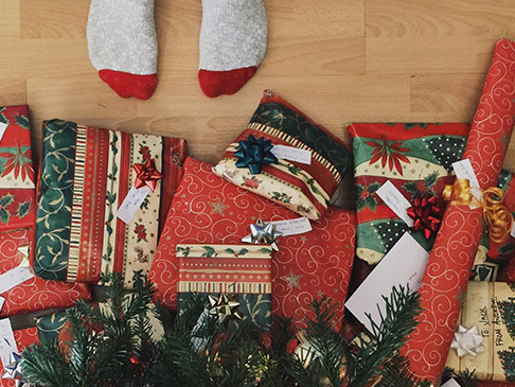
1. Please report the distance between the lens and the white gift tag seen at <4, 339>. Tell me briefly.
Estimated at 1.016 m.
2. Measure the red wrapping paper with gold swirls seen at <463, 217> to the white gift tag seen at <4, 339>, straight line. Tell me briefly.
Looks like 0.636 m.
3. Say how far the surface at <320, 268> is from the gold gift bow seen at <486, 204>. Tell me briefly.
approx 0.238 m
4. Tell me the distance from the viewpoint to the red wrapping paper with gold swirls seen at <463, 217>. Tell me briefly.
It's about 0.984 m away.
